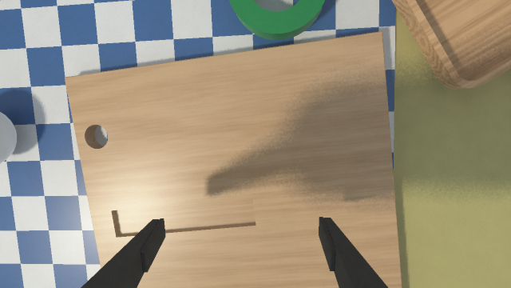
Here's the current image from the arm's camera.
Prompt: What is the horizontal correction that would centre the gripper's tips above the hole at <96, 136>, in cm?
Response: about 10 cm

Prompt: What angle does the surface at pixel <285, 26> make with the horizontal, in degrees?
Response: about 0°

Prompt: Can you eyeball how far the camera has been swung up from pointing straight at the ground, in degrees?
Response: about 9°

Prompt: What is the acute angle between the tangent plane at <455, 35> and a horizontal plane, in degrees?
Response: about 0°

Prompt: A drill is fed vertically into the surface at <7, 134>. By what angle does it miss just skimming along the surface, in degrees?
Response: about 4°

